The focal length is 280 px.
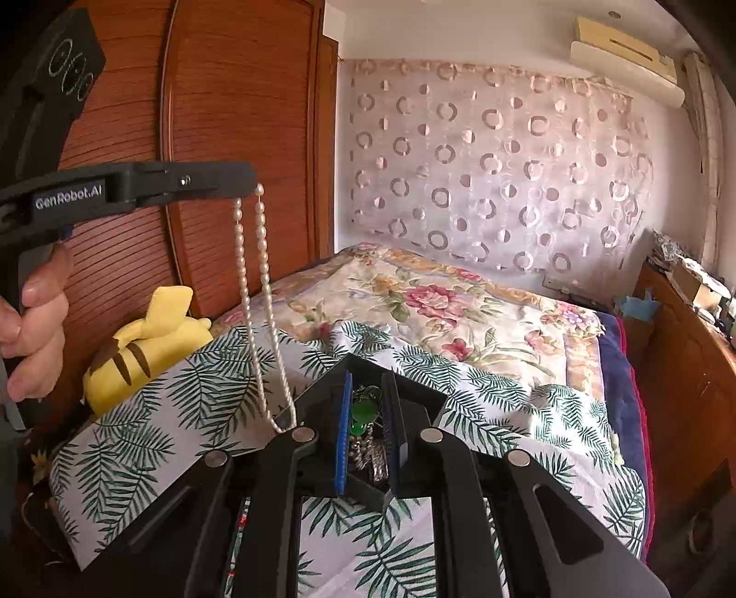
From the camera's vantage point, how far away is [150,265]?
0.702 m

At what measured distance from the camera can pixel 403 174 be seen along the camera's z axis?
1922 millimetres

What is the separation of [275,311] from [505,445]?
0.800m

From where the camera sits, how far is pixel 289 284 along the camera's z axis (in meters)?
1.083

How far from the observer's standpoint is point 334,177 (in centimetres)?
218.5

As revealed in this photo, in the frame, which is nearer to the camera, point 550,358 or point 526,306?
point 550,358

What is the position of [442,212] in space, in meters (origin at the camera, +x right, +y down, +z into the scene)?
(0.546, -0.705, 1.919)

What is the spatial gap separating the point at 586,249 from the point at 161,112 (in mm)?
2308

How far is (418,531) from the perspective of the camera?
7.71 inches

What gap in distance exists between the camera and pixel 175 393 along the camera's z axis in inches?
12.65

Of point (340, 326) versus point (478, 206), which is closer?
point (340, 326)

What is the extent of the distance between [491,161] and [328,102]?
50.80 inches

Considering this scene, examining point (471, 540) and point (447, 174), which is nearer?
point (471, 540)

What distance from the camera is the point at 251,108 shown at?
79.2 centimetres

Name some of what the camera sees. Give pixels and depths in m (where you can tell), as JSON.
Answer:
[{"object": "wooden wardrobe", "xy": [230, 92], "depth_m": 0.680}, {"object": "floral quilt", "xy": [437, 299], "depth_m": 1.131}, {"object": "yellow plush toy", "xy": [147, 341], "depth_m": 0.533}, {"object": "pearl necklace", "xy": [244, 276]}, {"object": "dark box", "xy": [364, 492], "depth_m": 0.201}, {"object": "leaf-print cloth", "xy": [207, 391], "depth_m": 0.334}]

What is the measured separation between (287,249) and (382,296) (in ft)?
1.644

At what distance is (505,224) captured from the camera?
1730mm

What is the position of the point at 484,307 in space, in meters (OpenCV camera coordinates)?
(0.484, -0.011, 1.101)
